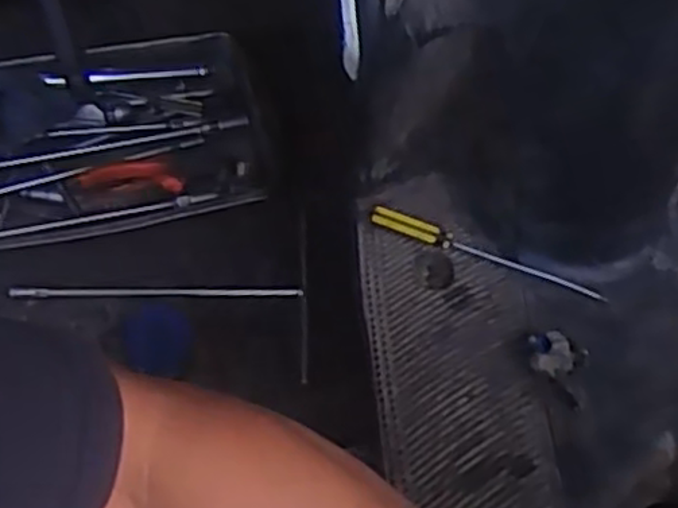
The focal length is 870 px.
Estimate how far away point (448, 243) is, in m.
0.663
